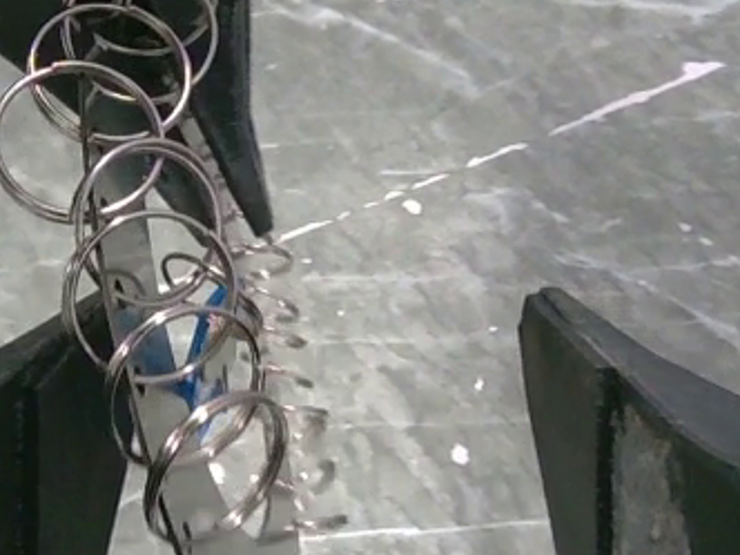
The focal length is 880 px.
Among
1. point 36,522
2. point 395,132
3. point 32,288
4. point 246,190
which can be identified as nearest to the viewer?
point 36,522

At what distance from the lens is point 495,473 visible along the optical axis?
0.345 m

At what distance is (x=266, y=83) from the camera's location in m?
0.426

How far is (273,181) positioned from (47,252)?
0.342 ft

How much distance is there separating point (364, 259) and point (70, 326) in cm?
26.9

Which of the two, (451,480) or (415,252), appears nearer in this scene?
(451,480)

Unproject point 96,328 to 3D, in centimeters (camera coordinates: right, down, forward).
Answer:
(-3.8, 0.7, 12.3)

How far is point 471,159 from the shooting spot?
1.333ft

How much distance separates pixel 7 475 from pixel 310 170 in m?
0.320

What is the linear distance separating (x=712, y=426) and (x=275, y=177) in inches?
13.12

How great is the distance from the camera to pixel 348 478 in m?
0.345

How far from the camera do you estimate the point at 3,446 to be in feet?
0.299

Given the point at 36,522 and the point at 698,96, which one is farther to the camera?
the point at 698,96

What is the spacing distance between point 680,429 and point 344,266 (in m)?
0.303

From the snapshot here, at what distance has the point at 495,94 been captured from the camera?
422mm

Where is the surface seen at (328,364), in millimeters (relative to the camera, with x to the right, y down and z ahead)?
(-17, 35, 364)

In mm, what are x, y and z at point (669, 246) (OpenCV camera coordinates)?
(132, -14, 386)

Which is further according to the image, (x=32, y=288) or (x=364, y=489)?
(x=32, y=288)

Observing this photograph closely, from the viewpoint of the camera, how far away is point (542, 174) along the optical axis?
0.402 meters

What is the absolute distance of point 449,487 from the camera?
343mm

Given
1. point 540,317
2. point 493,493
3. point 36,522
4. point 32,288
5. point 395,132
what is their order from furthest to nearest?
point 395,132 > point 32,288 > point 493,493 > point 540,317 > point 36,522

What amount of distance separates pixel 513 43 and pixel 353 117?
3.65 inches

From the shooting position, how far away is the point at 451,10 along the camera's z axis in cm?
44.5
